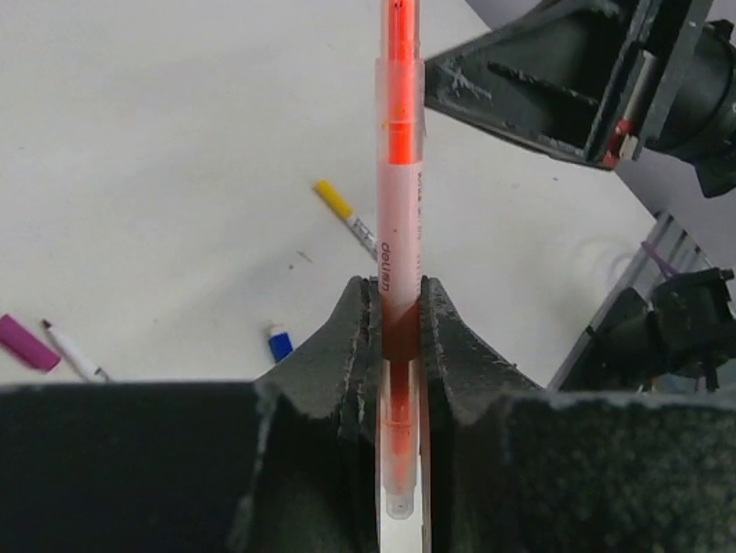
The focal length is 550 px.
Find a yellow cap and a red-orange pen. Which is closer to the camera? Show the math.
Yellow cap: at (324, 188), depth: about 49.0 cm
Red-orange pen: at (400, 67), depth: about 10.8 cm
Depths: 10.8 < 49.0
Answer: red-orange pen
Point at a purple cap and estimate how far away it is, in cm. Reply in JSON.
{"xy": [9, 334], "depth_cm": 31.9}
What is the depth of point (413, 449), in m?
0.130
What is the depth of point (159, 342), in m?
0.365
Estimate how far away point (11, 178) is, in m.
0.368
